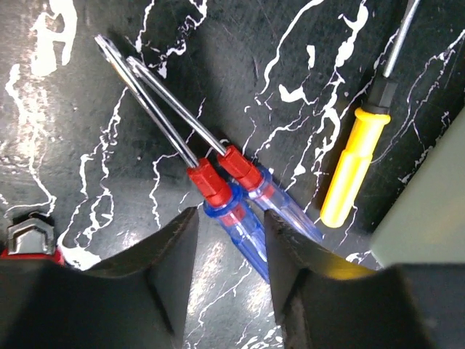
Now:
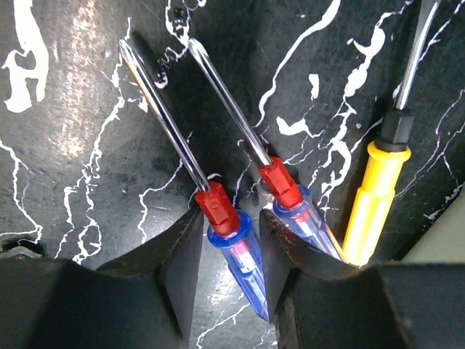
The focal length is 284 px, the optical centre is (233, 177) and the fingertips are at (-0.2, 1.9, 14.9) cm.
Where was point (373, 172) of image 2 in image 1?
[359, 134]
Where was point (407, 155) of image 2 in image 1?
[387, 119]
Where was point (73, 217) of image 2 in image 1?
[87, 186]
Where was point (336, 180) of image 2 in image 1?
[327, 146]
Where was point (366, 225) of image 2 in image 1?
[346, 185]
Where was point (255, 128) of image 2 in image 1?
[260, 95]
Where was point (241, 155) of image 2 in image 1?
[247, 121]
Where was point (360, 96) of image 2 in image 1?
[347, 66]
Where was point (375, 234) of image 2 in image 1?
[353, 193]
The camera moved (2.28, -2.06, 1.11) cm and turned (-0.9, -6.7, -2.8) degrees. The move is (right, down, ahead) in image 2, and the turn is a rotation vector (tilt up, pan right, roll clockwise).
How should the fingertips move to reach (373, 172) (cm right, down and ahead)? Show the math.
Same point in image 1: (359, 134)
Lens distortion: small
Corrected for the turn = (359, 134) rotated by (0.9, 6.7, 2.8) degrees = (404, 134)
Disparity in y = 134 - 172 = -38 px
Pixels from centre = 134 - 177 = -43 px
Depth = (focal length × move down - pixels from centre × move ahead) / disparity = (284 × (-2.06) - (-43) × 1.11) / (-38) = (-585.04 - (-47.73)) / (-38) = -537.31 / (-38) = 14.1 cm
Right of the camera = (x - centre x) × depth / focal length = (373 - 233) × 14.1 / 284 = 7.0 cm
Down from the camera = (y - centre y) × depth / focal length = (172 - 177) × 14.1 / 284 = -0.2 cm
Offset = (right, down, depth) - fingertips = (7.0, -0.2, 14.1) - (-0.2, 1.9, 14.9) = (7.2, -2.1, -0.8) cm
Between the fingers? no
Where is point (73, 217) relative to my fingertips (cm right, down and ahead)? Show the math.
Same point in image 1: (87, 186)
Lens distortion: small
Corrected for the turn = (87, 186) rotated by (0.9, 6.7, 2.8) degrees = (127, 175)
Disparity in x = 127 - 73 = 54 px
Pixels from centre = 127 - 233 = -106 px
Depth = (focal length × move right - pixels from centre × move ahead) / disparity = (284 × 2.28 - (-106) × 1.11) / 54 = (647.52 - (-117.66)) / 54 = 765.18 / 54 = 14.2 cm
Right of the camera = (x - centre x) × depth / focal length = (73 - 233) × 14.2 / 284 = -8.0 cm
Down from the camera = (y - centre y) × depth / focal length = (217 - 177) × 14.2 / 284 = 2.0 cm
Offset = (right, down, depth) - fingertips = (-8.0, 2.0, 14.2) - (-0.2, 1.9, 14.9) = (-7.8, 0.1, -0.7) cm
Between the fingers? no
